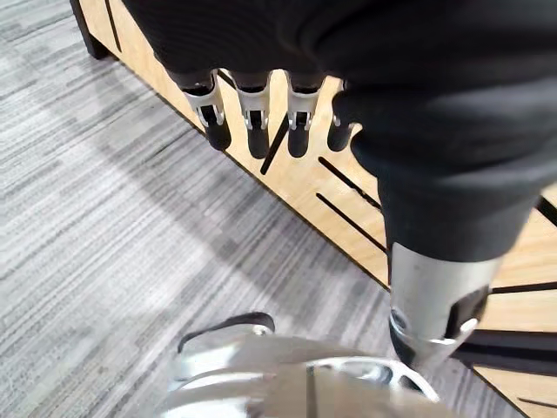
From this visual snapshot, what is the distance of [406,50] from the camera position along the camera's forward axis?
4.6cm

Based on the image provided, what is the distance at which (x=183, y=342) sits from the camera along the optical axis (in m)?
0.548

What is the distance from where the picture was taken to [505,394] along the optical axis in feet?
2.306

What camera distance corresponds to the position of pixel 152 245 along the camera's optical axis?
23.56 inches

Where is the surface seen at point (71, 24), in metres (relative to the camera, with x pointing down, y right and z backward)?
(-0.546, -0.608, -0.737)

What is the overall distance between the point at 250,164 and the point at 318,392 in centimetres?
54.1

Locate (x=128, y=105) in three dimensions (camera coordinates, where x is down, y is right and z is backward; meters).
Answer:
(-0.298, -0.422, -0.705)

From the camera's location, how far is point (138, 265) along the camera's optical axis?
0.576 meters

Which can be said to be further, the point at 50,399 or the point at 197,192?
the point at 197,192

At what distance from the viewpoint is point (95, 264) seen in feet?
1.811

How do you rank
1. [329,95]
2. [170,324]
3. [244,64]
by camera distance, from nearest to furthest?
[244,64]
[329,95]
[170,324]

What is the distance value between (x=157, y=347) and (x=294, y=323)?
296 mm

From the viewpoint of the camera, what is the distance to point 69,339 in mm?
493

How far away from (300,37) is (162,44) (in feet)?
0.155

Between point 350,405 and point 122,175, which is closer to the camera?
point 350,405

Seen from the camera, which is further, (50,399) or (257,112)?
(50,399)

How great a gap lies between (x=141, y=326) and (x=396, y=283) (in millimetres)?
591

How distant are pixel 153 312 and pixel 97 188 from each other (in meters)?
0.315

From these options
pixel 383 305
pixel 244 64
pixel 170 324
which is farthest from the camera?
pixel 383 305

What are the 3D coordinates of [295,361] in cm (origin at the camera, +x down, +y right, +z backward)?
(11.7, 0.8, -21.2)

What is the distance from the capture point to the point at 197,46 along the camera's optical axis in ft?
0.259

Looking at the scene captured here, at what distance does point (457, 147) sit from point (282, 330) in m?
0.632

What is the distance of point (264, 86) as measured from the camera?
13.7 cm
